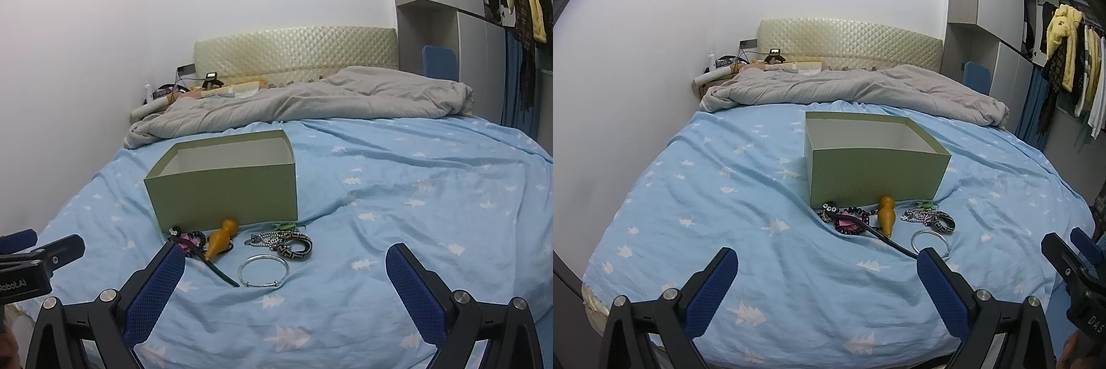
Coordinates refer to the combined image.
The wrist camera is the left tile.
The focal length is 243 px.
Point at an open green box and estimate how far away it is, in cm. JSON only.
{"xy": [226, 187], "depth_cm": 35.5}
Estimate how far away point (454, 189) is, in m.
0.402
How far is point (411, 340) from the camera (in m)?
0.180
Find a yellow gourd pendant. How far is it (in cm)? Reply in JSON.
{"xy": [220, 238], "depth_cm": 32.8}
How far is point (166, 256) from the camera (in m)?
0.091
